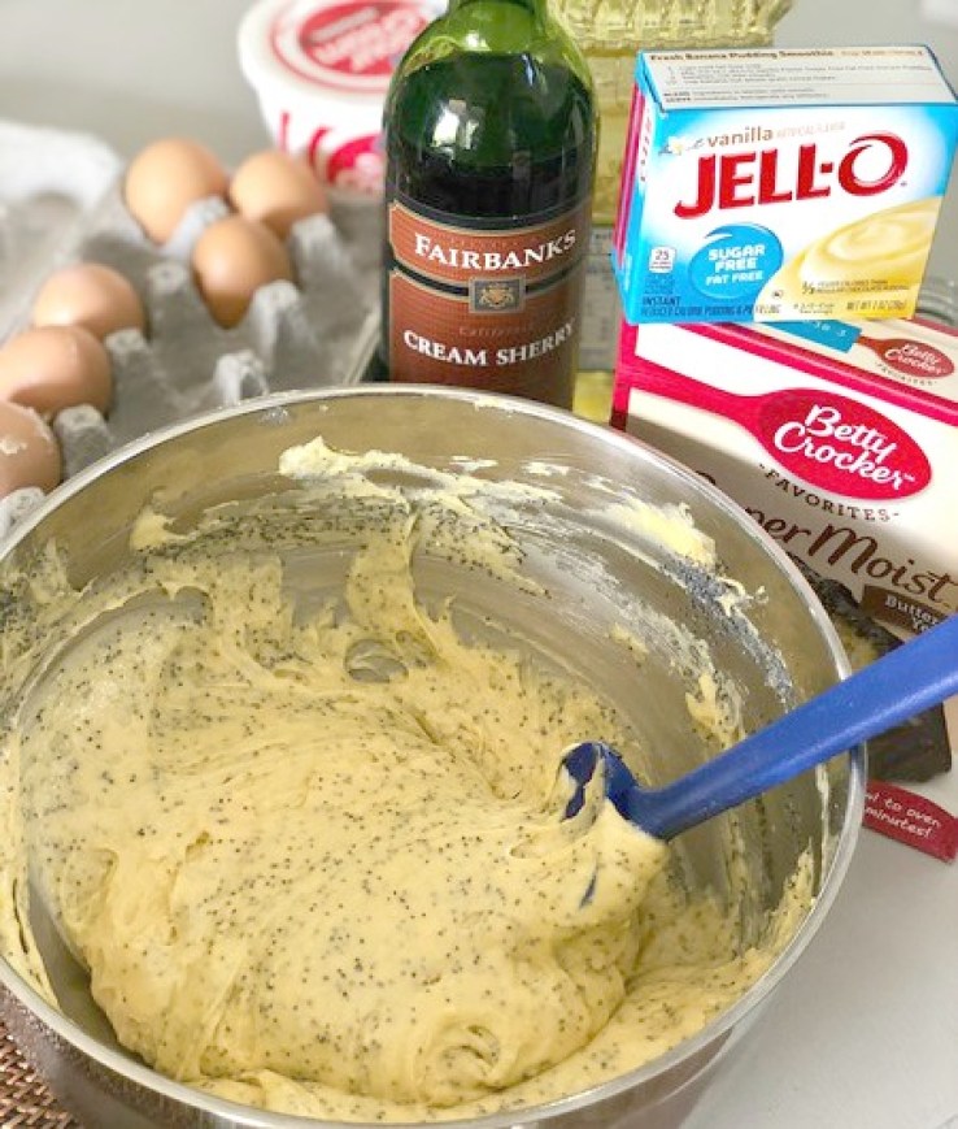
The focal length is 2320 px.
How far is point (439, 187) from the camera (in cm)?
81.7
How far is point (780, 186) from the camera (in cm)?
78.2
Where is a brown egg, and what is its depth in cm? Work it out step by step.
Position in the image: (90, 300)
Opposite edges: (36, 295), (142, 305)
Span in pixels = √((142 − 36)² + (305 − 295)²) = 106 px
Physical span ≈ 4.3 cm
Depth = focal length × physical span ÷ span in pixels = 2320 × 4.3 ÷ 106 = 94.1 cm
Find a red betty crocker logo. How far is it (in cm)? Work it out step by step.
Position in the image: (840, 444)
Opposite edges: (756, 411), (930, 481)
Span in pixels = √((930 − 756)² + (481 − 411)²) = 188 px
Physical span ≈ 6.5 cm
Depth = focal length × physical span ÷ span in pixels = 2320 × 6.5 ÷ 188 = 80.2 cm
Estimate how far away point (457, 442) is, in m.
0.849
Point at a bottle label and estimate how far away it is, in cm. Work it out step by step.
Position in the image: (486, 299)
Opposite edges: (390, 278), (577, 320)
Span in pixels = √((577 − 390)² + (320 − 278)²) = 192 px
Physical span ≈ 6.9 cm
Depth = focal length × physical span ÷ span in pixels = 2320 × 6.9 ÷ 192 = 83.4 cm
